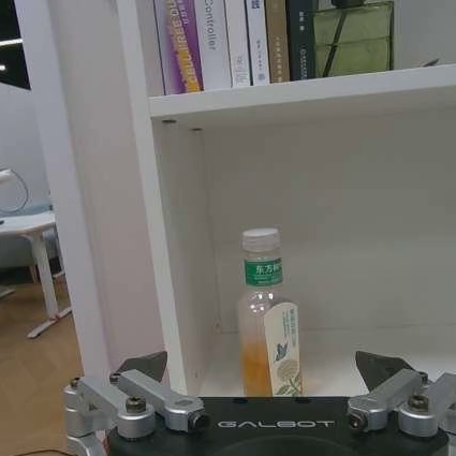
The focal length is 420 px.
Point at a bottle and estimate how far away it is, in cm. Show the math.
Location: (266, 315)
Endpoints: (237, 314), (297, 311)
Size in the image = √((297 − 237)² + (314 − 311)²) = 60 px
Real size ≈ 6.6 cm
Depth = focal length × real size ÷ size in the image = 420 × 6.6 ÷ 60 = 46.2 cm
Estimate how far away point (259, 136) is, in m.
0.626
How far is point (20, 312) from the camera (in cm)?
325.1
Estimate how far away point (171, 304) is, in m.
0.447
